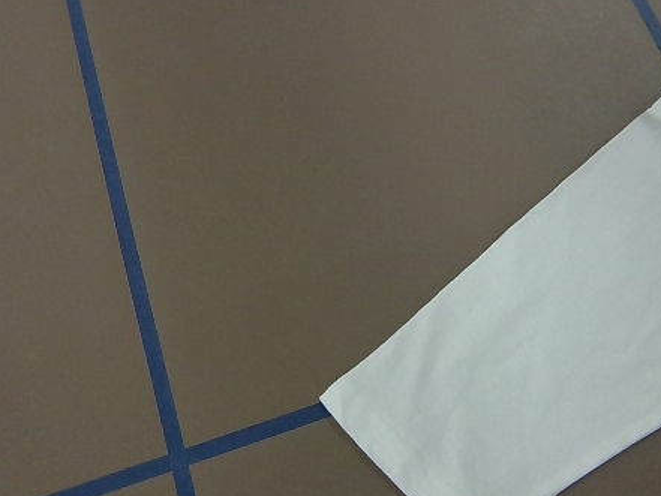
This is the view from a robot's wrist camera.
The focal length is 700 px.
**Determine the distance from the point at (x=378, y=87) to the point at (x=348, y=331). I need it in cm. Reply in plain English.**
My estimate is 17.6 cm.

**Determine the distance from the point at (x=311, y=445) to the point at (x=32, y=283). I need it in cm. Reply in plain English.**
My estimate is 20.6 cm.

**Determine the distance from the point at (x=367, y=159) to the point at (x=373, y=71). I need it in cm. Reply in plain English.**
My estimate is 6.9 cm.

